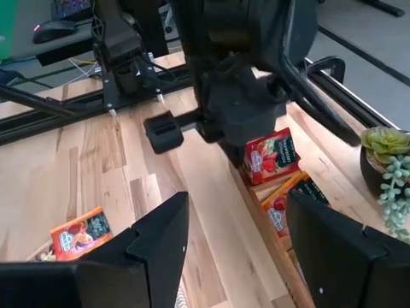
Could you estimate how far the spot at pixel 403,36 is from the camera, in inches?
About 90.3 in from the camera.

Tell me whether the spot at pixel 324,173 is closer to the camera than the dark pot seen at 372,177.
no

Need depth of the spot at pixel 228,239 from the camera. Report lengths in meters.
Maybe 0.364 m.

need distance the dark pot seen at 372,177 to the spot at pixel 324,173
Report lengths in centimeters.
Close to 7.5 cm.

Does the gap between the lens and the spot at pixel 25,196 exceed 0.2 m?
yes

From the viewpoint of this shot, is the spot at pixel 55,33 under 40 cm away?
no

